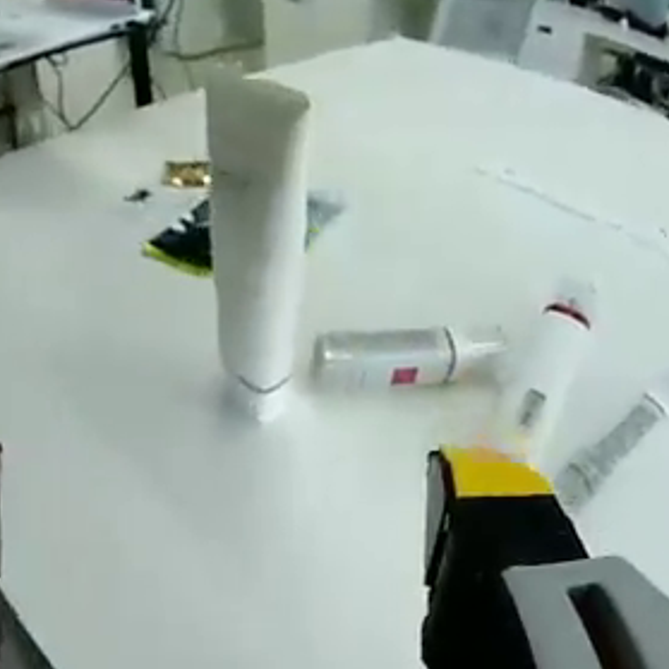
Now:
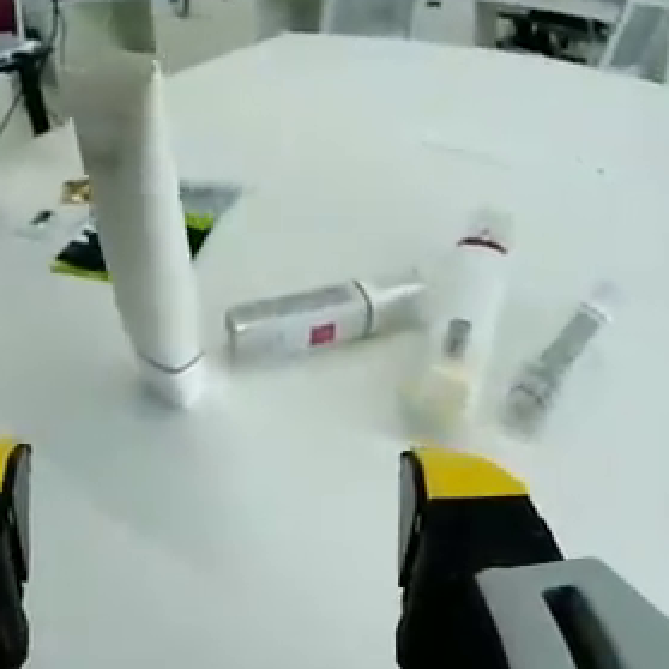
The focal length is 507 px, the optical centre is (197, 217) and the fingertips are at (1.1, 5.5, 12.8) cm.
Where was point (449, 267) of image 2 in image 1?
[533, 332]
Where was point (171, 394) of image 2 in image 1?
[248, 406]
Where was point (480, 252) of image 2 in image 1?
[565, 322]
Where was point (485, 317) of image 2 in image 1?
[558, 391]
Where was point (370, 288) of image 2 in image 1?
[457, 339]
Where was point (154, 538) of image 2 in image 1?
[210, 548]
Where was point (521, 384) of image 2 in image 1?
[575, 464]
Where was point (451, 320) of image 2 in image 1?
[528, 390]
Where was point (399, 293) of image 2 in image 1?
[482, 349]
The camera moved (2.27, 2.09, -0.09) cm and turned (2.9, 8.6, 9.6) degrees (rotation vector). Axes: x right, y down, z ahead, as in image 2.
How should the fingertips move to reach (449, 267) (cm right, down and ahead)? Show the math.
Same point in image 1: (533, 332)
Lens distortion: too large to triangulate
Depth by eye ≈ 28.0 cm
Right of the camera ≈ 15.3 cm
Down from the camera ≈ 3.0 cm
Offset = (right, down, depth) − fingertips = (15.3, 3.0, 28.0) − (1.1, 5.5, 12.8) = (14.2, -2.5, 15.2) cm
Would the fingertips close on that exact spot? no
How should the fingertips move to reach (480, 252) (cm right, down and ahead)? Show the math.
Same point in image 1: (565, 322)
Lens distortion: too large to triangulate
Depth by eye ≈ 28.3 cm
Right of the camera ≈ 17.8 cm
Down from the camera ≈ 2.2 cm
Offset = (right, down, depth) − fingertips = (17.8, 2.2, 28.3) − (1.1, 5.5, 12.8) = (16.7, -3.3, 15.5) cm
Would the fingertips close on that exact spot? no
